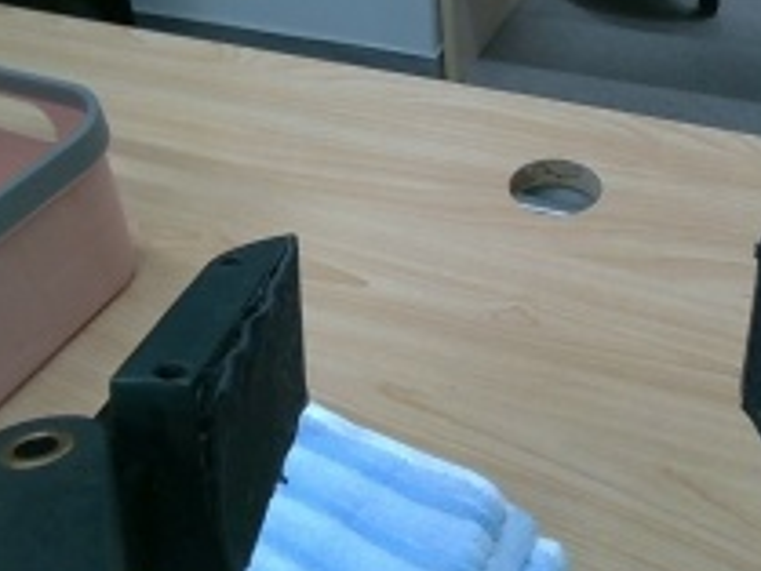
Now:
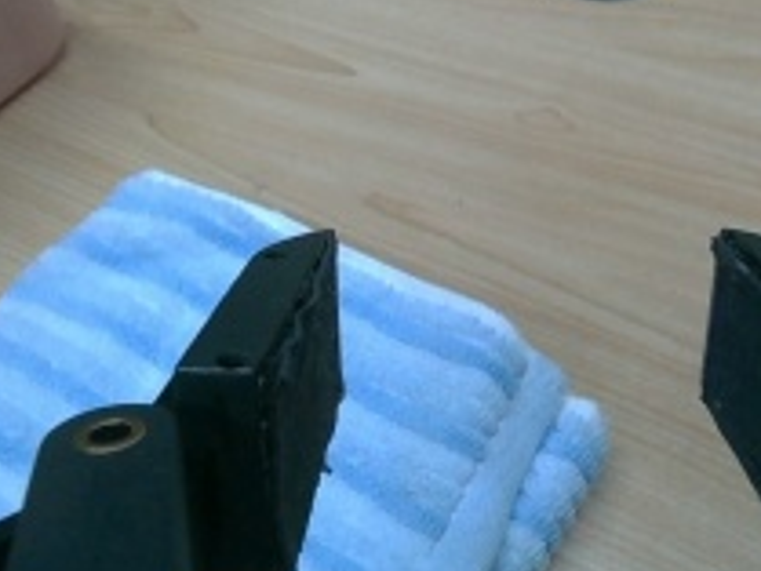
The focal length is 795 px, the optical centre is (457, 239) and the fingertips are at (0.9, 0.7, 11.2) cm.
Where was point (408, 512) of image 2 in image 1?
out of view
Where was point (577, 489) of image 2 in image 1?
out of view
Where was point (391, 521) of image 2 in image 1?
out of view
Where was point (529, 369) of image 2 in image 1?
[509, 518]
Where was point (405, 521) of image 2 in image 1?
out of view
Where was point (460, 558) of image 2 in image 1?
out of view
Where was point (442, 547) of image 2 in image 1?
out of view
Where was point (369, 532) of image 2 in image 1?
out of view
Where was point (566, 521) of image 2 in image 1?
out of view
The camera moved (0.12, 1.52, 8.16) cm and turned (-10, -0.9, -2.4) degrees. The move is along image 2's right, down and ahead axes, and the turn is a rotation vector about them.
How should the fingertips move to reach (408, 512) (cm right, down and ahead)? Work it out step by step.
Match in image 1: out of view, so can't triangulate
Depth: about 17.0 cm
Right of the camera = (x - centre x) * depth / focal length = (408 - 457) * 17.0 / 795 = -1.0 cm
Down from the camera = (y - centre y) * depth / focal length = (512 - 239) * 17.0 / 795 = 5.8 cm
Offset = (right, down, depth) - fingertips = (-1.0, 5.8, 17.0) - (0.9, 0.7, 11.2) = (-1.9, 5.1, 5.8) cm
Would the fingertips close on that exact spot? no
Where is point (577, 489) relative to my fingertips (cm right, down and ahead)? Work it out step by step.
Match in image 1: out of view, so can't triangulate
Depth: about 17.9 cm
Right of the camera = (x - centre x) * depth / focal length = (577 - 457) * 17.9 / 795 = 2.7 cm
Down from the camera = (y - centre y) * depth / focal length = (489 - 239) * 17.9 / 795 = 5.6 cm
Offset = (right, down, depth) - fingertips = (2.7, 5.6, 17.9) - (0.9, 0.7, 11.2) = (1.8, 4.9, 6.7) cm
Would the fingertips close on that exact spot? no
